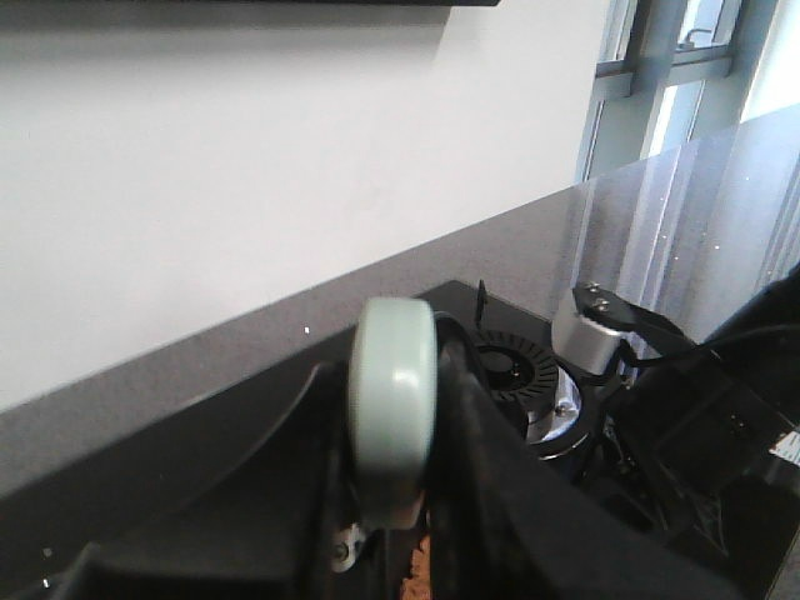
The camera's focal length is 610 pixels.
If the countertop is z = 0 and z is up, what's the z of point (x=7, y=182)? 19.6 cm
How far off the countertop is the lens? 34.5 cm
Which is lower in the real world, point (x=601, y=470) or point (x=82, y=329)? Point (x=82, y=329)
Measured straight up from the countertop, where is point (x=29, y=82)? 26.8 cm
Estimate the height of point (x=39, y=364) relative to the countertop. 3.3 cm
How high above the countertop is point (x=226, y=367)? 0.0 cm
